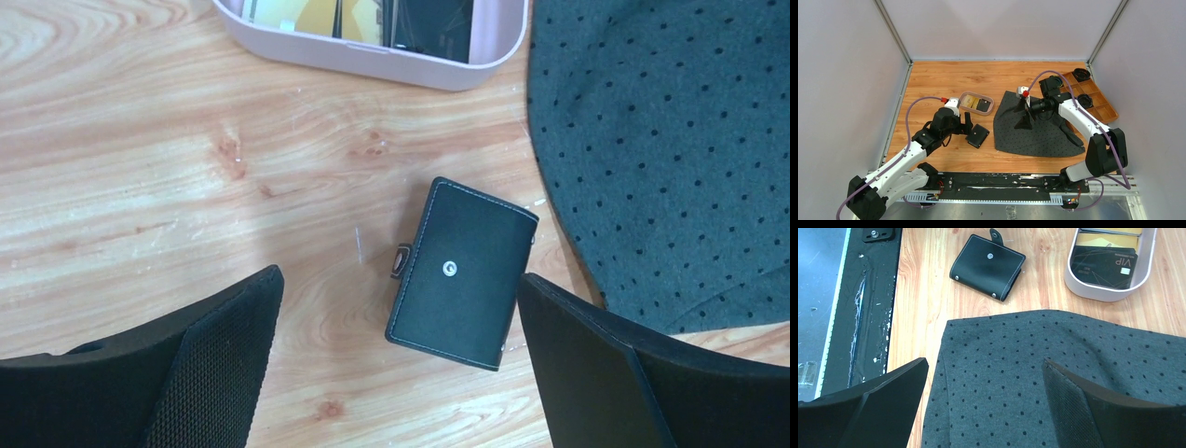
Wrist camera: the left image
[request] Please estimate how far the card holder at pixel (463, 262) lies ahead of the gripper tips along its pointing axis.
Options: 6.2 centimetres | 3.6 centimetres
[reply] 6.2 centimetres
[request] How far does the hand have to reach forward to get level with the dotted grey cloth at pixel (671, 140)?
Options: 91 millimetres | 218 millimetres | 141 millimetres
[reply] 141 millimetres
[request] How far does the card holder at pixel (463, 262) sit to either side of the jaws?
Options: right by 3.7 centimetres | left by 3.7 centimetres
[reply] right by 3.7 centimetres
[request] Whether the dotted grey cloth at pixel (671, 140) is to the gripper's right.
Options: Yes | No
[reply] Yes
